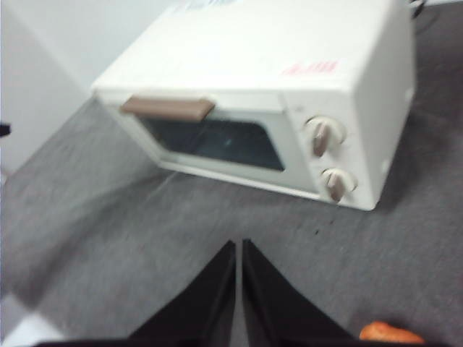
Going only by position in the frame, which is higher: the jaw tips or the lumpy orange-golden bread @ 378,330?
The jaw tips are higher in the frame.
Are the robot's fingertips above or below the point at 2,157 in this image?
The robot's fingertips appear below the point at 2,157 in the image.
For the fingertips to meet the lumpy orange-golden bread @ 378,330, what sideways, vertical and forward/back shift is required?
That's 12.5 centimetres right, 16.4 centimetres down and 11.5 centimetres forward.
